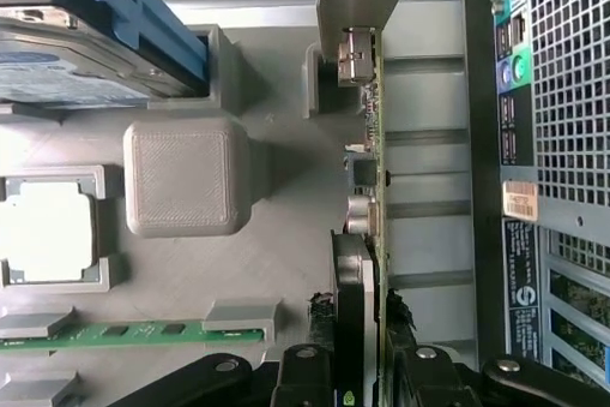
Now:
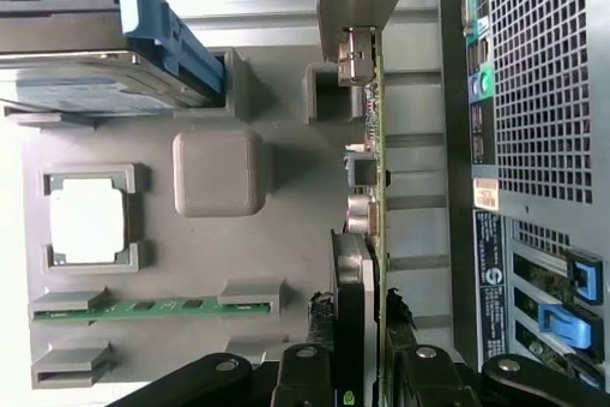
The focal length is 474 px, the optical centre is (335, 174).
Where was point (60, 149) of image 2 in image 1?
[19, 148]
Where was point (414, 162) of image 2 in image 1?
[428, 163]
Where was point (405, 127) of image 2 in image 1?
[418, 123]
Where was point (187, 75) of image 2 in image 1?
[153, 51]
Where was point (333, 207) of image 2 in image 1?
[333, 213]
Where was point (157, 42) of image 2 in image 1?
out of view
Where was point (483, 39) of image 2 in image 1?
[517, 15]
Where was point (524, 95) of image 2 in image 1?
[577, 79]
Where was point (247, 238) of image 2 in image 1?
[237, 251]
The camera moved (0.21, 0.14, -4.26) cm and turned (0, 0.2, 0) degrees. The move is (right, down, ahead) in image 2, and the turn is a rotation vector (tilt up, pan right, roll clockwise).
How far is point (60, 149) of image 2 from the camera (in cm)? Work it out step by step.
In image 1: (19, 148)
Lens distortion: small
Without the rotation = (19, 148) rotated by (0, -0.2, 0) degrees = (17, 148)
Disparity in x = 17 - 60 = -43 px
Pixels from centre = 17 - 335 = -318 px
Depth = (focal length × move right - pixels from centre × move ahead) / disparity = (474 × 0.21 - (-318) × (-4.26)) / (-43) = (99.54 - 1354.68) / (-43) = -1255.14 / (-43) = 29.2 cm
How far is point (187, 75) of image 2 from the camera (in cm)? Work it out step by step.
In image 1: (153, 51)
Lens distortion: small
Without the rotation = (153, 51) rotated by (0, -0.2, 0) degrees = (151, 51)
Disparity in x = 151 - 187 = -36 px
Pixels from centre = 151 - 335 = -184 px
Depth = (focal length × move right - pixels from centre × move ahead) / disparity = (474 × 0.21 - (-184) × (-4.26)) / (-36) = (99.54 - 783.84) / (-36) = -684.3 / (-36) = 19.0 cm
